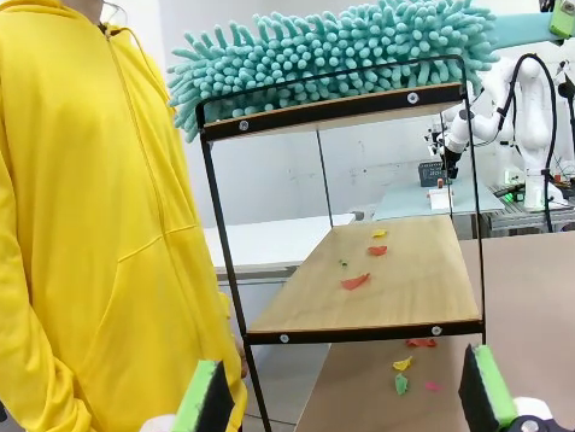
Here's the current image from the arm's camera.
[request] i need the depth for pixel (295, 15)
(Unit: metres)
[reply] 3.390
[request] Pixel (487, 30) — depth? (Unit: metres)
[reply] 0.293
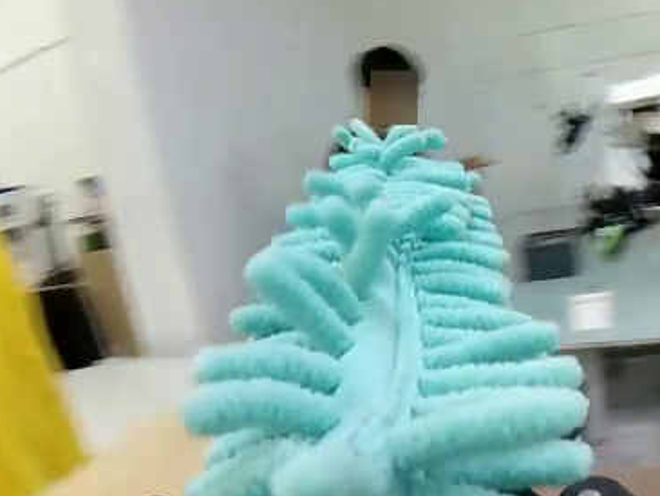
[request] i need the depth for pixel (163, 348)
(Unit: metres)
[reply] 2.123
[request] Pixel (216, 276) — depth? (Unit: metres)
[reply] 2.139
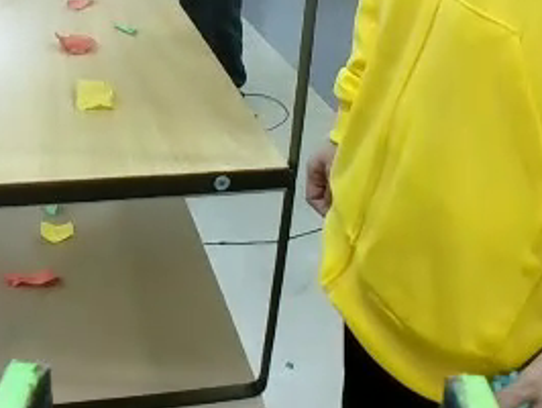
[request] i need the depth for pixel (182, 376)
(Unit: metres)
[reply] 0.444
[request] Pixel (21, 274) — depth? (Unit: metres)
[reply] 0.531
